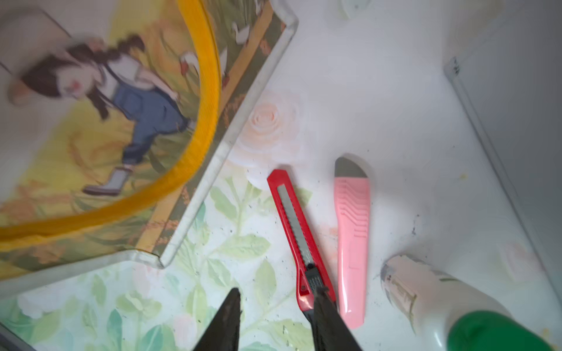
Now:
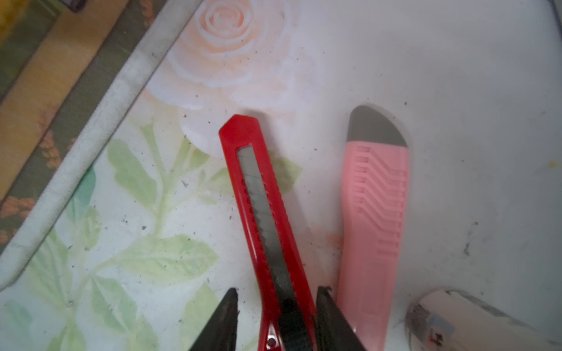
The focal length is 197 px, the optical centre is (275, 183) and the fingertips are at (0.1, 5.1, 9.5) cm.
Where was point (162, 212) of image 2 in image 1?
[240, 222]
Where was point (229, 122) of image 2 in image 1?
[272, 173]
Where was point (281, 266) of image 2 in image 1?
[305, 247]
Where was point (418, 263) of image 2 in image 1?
[384, 241]
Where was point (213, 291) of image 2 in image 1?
[269, 263]
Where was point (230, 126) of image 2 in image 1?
[272, 175]
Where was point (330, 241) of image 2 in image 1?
[331, 231]
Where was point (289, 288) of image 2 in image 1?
[310, 258]
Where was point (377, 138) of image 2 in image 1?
[348, 174]
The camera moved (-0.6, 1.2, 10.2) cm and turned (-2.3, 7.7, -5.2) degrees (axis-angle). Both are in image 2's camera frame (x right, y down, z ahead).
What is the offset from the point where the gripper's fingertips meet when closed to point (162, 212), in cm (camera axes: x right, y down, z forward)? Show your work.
Match in image 1: (240, 222)
Lens distortion: small
Without the rotation = (240, 222) rotated by (2.3, -7.7, 5.2) degrees = (209, 210)
Disparity in x = 209 - 162 = 47 px
Pixels from centre = 209 - 275 = -66 px
Depth = (focal length * move right - pixels from centre * move ahead) / disparity = (197 * (-0.6) - (-66) * 10.2) / 47 = (-118.2 - (-673.2)) / 47 = 555 / 47 = 11.8 cm
Right of the camera = (x - centre x) * depth / focal length = (162 - 275) * 11.8 / 197 = -6.8 cm
Down from the camera = (y - centre y) * depth / focal length = (212 - 183) * 11.8 / 197 = 1.7 cm
Offset = (right, down, depth) - fingertips = (-6.8, 1.7, 11.8) - (0.1, 5.1, 9.5) = (-6.9, -3.4, 2.3) cm
If I closed now, would that point be between the fingertips? no
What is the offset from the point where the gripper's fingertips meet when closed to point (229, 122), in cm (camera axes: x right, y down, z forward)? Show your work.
Match in image 1: (272, 173)
Lens distortion: small
Without the rotation = (272, 173) rotated by (2.3, -7.7, 5.2) degrees = (247, 163)
Disparity in y = 163 - 122 = 41 px
Pixels from centre = 163 - 183 = -20 px
Depth = (focal length * move down - pixels from centre * move ahead) / disparity = (197 * 1.2 - (-20) * 10.2) / 41 = (236.4 - (-204)) / 41 = 440.4 / 41 = 10.7 cm
Right of the camera ≈ -2.5 cm
Down from the camera ≈ -3.1 cm
Offset = (right, down, depth) - fingertips = (-2.5, -3.1, 10.7) - (0.1, 5.1, 9.5) = (-2.6, -8.2, 1.2) cm
If I closed now, would that point be between the fingertips? no
